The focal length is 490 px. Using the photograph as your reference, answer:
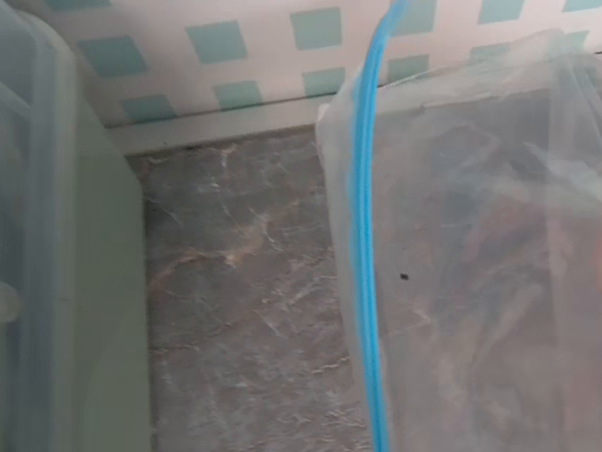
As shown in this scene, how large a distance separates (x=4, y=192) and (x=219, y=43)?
0.168 m

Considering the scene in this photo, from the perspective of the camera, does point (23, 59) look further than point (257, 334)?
No

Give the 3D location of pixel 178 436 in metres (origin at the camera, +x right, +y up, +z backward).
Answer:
(-0.059, -0.101, -0.271)

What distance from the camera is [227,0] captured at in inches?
11.14

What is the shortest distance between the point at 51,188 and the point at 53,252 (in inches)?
0.87

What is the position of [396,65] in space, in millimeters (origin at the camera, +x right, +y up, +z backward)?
(70, 106, -341)

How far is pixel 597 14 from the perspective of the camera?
0.312 m

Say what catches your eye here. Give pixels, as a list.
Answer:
- blue zipper strip (368, 253)

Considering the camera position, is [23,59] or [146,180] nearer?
[23,59]

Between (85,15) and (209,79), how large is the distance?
0.076 metres

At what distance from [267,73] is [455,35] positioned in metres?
0.128

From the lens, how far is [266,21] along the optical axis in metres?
0.298

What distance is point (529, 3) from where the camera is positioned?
0.984 feet

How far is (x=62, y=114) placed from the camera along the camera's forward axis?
206mm

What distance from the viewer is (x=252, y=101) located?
36.0cm

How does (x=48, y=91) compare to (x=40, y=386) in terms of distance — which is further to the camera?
(x=48, y=91)

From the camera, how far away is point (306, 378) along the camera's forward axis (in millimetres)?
272

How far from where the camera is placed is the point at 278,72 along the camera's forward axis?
13.26 inches
